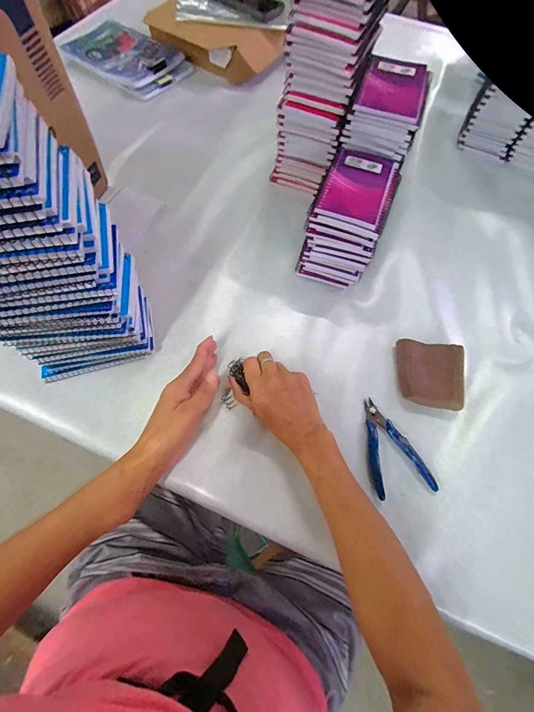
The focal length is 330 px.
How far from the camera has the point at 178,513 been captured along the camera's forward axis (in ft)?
1.768

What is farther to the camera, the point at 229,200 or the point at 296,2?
the point at 229,200

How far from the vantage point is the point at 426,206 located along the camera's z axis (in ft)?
1.943

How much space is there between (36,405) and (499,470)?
57.2 cm

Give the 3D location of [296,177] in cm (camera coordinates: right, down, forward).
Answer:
(5.1, -31.4, 57.2)

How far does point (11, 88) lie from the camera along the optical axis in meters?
0.206

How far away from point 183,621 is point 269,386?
27.9 centimetres

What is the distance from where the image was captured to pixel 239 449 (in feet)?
1.282

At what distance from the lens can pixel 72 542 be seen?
29.6 cm

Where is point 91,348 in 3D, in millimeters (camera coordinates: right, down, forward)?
(-208, -9, 386)

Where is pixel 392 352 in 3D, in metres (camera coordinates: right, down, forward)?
(0.176, -0.004, 0.457)

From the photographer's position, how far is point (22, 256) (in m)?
0.237

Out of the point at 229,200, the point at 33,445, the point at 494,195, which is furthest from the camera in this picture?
the point at 33,445

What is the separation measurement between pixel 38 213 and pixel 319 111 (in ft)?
1.361

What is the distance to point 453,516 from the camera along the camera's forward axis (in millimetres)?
368

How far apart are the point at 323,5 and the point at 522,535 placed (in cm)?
63.9

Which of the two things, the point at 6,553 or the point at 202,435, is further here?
the point at 202,435

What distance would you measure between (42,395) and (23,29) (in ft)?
1.353

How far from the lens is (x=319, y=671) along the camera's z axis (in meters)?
0.416

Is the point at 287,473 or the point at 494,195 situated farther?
the point at 494,195

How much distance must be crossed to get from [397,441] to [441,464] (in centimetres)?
5.7

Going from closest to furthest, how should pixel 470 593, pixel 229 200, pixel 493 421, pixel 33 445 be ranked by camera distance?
pixel 470 593
pixel 493 421
pixel 229 200
pixel 33 445

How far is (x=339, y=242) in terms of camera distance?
450 millimetres
